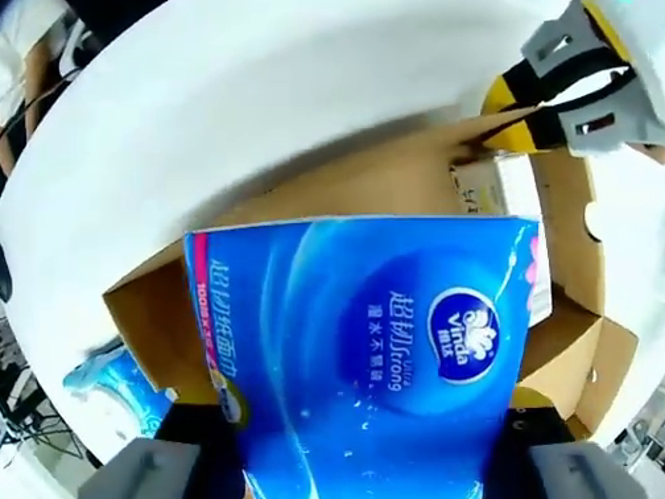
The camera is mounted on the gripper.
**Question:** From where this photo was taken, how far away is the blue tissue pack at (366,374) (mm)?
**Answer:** 58 mm

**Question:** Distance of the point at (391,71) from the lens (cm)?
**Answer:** 18.4 cm

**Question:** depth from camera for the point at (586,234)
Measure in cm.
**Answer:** 12.9 cm

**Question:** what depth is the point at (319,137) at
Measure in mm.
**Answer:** 191 mm

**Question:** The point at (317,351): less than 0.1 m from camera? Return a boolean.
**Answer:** true

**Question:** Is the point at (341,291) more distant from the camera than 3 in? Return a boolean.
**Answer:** false

